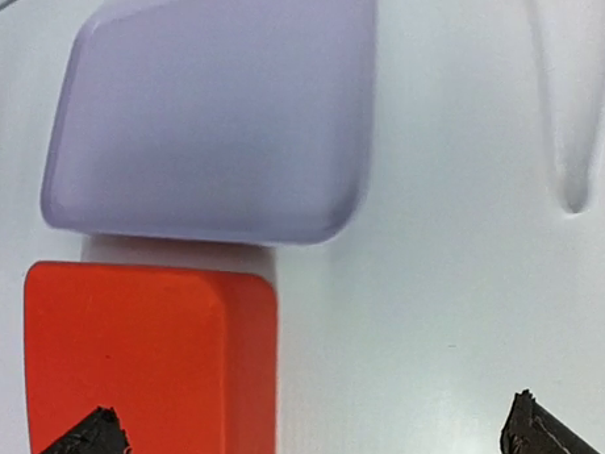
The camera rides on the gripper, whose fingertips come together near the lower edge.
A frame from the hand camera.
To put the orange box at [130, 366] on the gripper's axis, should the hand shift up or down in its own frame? down
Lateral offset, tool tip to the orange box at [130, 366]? left: 10.7 centimetres
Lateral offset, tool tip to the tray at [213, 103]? left: 7.2 centimetres
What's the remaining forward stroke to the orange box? 11.6 centimetres
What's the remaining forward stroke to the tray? 26.6 centimetres
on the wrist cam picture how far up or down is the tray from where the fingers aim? up: 1.4 centimetres
